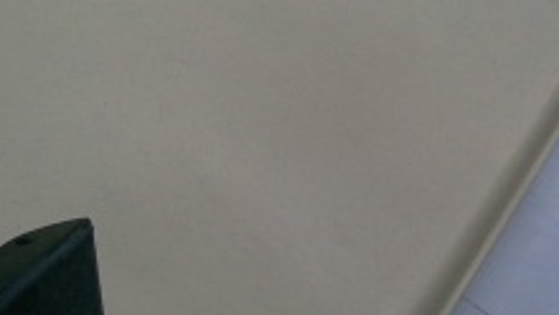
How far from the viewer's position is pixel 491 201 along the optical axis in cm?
18.4

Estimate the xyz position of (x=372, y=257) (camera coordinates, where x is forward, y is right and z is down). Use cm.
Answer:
(17.9, 3.1, 3.3)

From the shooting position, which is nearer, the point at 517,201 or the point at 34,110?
the point at 517,201

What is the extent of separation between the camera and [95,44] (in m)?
0.23

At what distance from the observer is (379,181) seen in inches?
7.52

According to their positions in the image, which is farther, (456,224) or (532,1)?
(532,1)

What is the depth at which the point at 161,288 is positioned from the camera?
7.08 inches

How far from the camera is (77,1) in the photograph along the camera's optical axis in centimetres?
23.5

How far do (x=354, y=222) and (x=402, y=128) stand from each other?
4.1 centimetres

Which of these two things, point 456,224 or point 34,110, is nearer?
point 456,224

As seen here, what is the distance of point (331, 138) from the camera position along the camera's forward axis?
0.20 m

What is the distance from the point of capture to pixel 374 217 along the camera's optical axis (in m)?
0.18

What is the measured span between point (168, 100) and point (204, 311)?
8.1 cm

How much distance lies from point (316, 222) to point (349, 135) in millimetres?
35

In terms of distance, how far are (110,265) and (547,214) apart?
0.490ft

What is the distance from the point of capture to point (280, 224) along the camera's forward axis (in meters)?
0.19

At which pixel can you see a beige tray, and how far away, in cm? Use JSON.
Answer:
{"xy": [163, 90], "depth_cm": 21.4}

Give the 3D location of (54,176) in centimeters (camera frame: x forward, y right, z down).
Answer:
(20.0, -7.9, 0.7)
